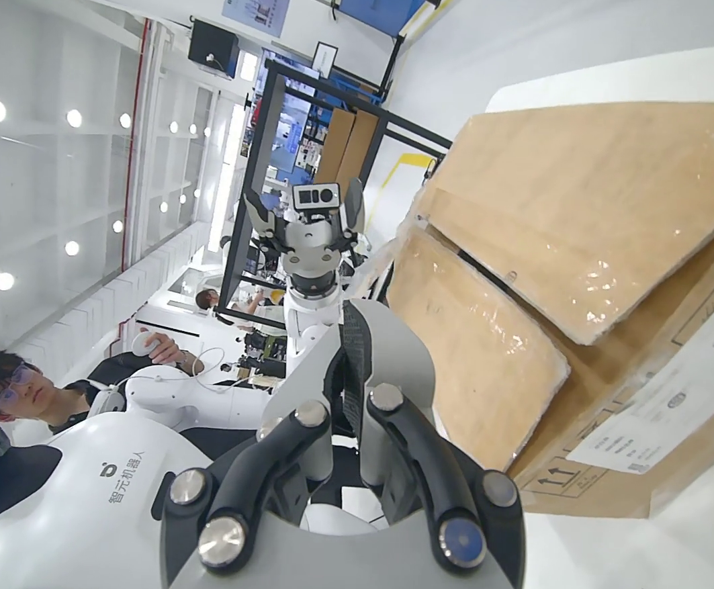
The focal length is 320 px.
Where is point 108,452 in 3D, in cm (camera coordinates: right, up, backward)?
(-33.8, -21.6, -43.1)

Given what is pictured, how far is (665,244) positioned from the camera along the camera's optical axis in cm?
13.1

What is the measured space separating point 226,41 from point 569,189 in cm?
413.8

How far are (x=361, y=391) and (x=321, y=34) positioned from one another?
4121mm

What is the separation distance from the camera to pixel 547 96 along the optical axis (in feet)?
1.59

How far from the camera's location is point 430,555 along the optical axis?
0.06 metres

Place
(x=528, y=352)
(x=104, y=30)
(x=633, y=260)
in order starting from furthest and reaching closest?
(x=104, y=30) > (x=528, y=352) > (x=633, y=260)

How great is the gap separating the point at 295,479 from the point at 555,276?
0.17 meters

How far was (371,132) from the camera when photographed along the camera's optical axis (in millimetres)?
949

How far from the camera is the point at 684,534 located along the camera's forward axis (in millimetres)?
210

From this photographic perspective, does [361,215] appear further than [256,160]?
No

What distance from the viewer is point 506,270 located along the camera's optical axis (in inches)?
8.39

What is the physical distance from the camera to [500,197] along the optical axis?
0.836 ft

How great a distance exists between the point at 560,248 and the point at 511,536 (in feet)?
0.54

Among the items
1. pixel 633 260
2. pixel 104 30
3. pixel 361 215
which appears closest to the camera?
pixel 633 260

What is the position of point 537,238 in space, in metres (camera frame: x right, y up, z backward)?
(0.113, 0.033, -0.202)

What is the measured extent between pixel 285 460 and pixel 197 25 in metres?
4.33

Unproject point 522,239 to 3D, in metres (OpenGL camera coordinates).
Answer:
(0.109, 0.034, -0.213)

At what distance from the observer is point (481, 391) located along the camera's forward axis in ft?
0.72

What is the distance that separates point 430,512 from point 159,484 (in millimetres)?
527

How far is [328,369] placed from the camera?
3.99 inches

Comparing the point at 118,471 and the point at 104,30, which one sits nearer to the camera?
the point at 118,471

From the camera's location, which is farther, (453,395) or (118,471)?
(118,471)
